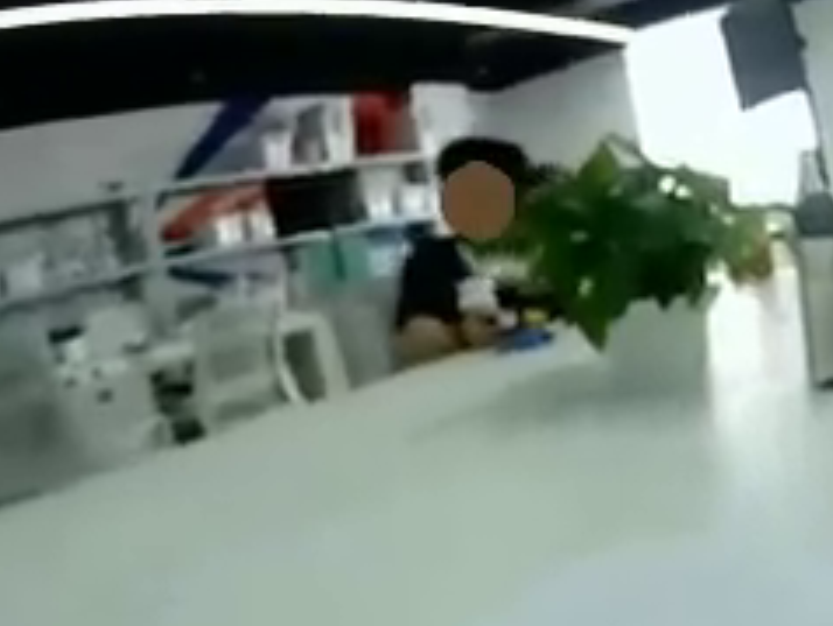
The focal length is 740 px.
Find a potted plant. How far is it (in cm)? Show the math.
Pixel: (631, 239)
Endpoints: (549, 174), (706, 303)
Apparent span = sqrt((706 - 549)^2 + (303 - 174)^2) = 203 px
Physical span: about 26.3 cm
Distance from the camera = focal length * physical span / apparent span = 740 * 26.3 / 203 = 95.9 cm
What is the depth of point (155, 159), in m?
5.085
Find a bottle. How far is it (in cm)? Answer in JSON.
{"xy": [824, 243], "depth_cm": 78.6}
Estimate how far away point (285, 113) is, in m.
5.777
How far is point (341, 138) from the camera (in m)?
5.964
